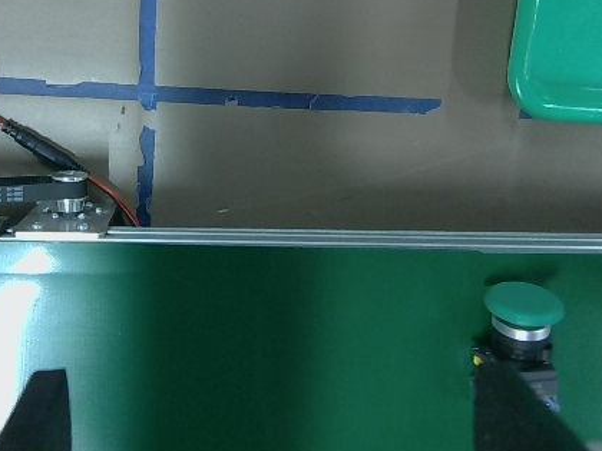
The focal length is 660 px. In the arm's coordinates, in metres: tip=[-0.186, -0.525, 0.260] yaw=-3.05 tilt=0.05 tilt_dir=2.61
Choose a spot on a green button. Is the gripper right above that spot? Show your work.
Green button: at (528, 305)
Spot straight below the gripper: (220, 174)
Error right in the image ≈ 0.158 m
Error up in the image ≈ -0.058 m
Image right, in the arm's axes = (cos(yaw), sin(yaw)) = (cos(-3.05), sin(-3.05)) = (-0.996, -0.091)
Image up, in the arm's axes = (-sin(yaw), cos(yaw)) = (0.091, -0.996)
Move = error right × image right + error up × image up = 0.158 × (-0.996, -0.091) + (-0.058) × (0.091, -0.996) = (-0.163, 0.043) m
New position = tip + move = (-0.186, -0.525) + (-0.163, 0.043) = (-0.349, -0.482) m
Length of the move = √((-0.163)² + 0.043²) = 0.169 m
Lined up (within 0.02 m)? 0.169 ≥ 0.02, so no
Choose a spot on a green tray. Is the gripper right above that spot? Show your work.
Green tray: at (591, 33)
Spot straight below the gripper: (220, 174)
Error right in the image ≈ 0.234 m
Error up in the image ≈ 0.084 m
Image right, in the arm's axes = (cos(yaw), sin(yaw)) = (cos(-3.05), sin(-3.05)) = (-0.996, -0.091)
Image up, in the arm's axes = (-sin(yaw), cos(yaw)) = (0.091, -0.996)
Move = error right × image right + error up × image up = 0.234 × (-0.996, -0.091) + 0.084 × (0.091, -0.996) = (-0.225, -0.105) m
New position = tip + move = (-0.186, -0.525) + (-0.225, -0.105) = (-0.411, -0.630) m
Length of the move = √((-0.225)² + (-0.105)²) = 0.248 m
Lined up (within 0.02 m)? 0.248 ≥ 0.02, so no
